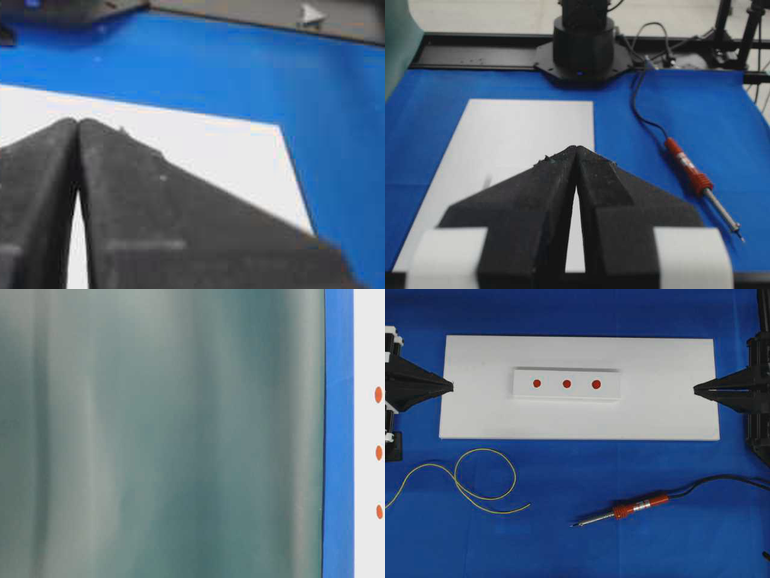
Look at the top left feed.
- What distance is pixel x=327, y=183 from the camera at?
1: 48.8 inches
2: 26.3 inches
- 2
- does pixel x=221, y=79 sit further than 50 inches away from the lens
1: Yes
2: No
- 2
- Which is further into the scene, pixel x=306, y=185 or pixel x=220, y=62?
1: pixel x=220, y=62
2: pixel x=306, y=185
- 1
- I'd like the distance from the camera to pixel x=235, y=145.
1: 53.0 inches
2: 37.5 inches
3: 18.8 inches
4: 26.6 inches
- 4
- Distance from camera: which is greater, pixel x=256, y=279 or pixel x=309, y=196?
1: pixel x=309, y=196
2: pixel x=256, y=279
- 1
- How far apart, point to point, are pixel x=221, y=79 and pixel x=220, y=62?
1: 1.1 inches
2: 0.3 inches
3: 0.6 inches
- 1
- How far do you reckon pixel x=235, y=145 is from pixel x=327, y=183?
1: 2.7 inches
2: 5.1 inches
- 1
